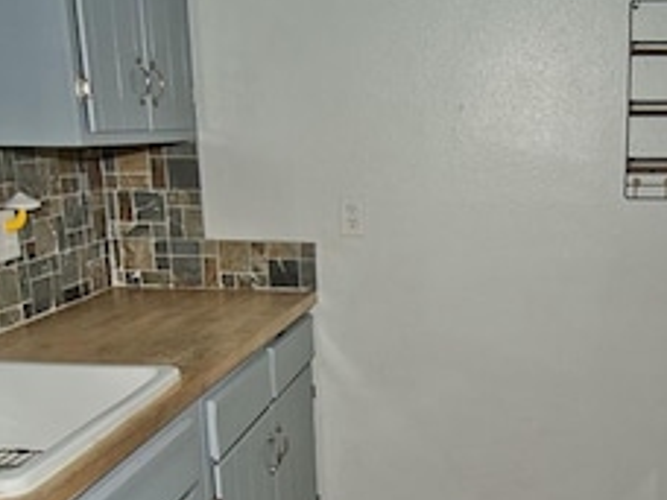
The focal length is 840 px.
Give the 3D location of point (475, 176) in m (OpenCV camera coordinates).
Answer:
(0.46, -0.23, 2.64)

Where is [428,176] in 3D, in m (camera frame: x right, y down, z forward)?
(0.32, -0.23, 2.69)

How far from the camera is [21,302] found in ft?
8.23

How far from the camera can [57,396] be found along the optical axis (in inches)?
79.5

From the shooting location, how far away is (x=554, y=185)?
8.47 ft

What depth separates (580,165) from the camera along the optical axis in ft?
8.37

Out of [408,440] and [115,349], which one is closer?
[115,349]

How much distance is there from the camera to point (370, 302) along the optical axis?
2.79 metres

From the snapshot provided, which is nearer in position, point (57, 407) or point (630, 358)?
point (57, 407)

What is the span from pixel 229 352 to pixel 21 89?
760 millimetres

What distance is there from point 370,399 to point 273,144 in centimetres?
89

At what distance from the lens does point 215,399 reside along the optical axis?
2.04m

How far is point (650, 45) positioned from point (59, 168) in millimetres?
1795

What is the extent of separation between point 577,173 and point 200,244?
1.26 m

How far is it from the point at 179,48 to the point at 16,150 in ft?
1.81

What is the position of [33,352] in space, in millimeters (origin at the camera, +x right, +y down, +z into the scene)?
(-691, 256, 2191)

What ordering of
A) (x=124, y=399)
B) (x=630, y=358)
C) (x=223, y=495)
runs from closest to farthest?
(x=124, y=399)
(x=223, y=495)
(x=630, y=358)

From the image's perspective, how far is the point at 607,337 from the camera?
260cm

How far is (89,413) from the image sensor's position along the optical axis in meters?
1.98

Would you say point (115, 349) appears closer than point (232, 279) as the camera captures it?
Yes

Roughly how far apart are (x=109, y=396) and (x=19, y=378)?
0.23 m

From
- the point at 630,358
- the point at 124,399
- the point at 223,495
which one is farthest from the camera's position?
the point at 630,358

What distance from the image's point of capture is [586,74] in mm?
2507
